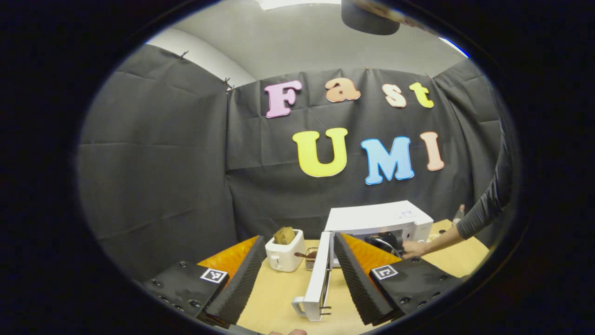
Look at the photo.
Operator: Give me the range from the camera to the point at [350, 224].
Robot: roughly 521 mm
Operator: If I'm looking through this camera, how far away is the point at [413, 126]?
Robot: roughly 803 mm
Operator: Please determine whether the point at [217, 141] is closer to the camera than the point at [185, 246]. Return a boolean.
Robot: false
Operator: Does the camera see the point at [290, 264] from a shorter distance than the point at [358, 186]? Return a boolean.
Robot: true
